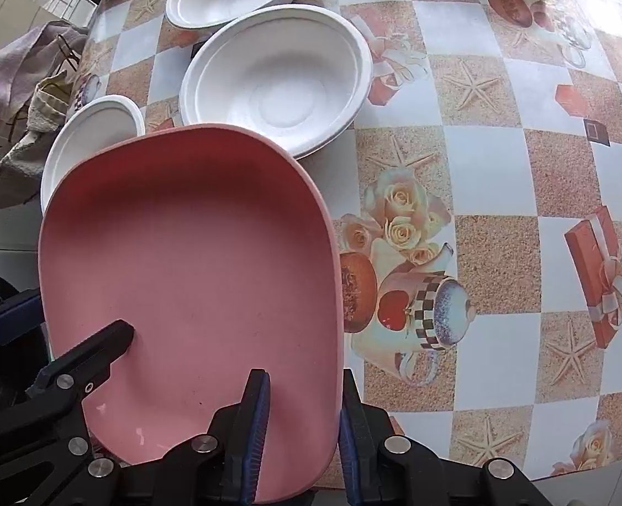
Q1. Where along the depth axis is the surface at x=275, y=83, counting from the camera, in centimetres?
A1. Approximately 28 cm.

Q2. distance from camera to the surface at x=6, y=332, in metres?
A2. Somewhere near 0.11 m.

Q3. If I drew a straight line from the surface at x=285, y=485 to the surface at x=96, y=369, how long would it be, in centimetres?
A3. Approximately 8 cm.

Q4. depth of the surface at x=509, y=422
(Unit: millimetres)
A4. That's 210 mm.

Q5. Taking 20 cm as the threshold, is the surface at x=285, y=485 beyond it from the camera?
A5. no

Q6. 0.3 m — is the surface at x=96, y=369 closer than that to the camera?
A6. yes

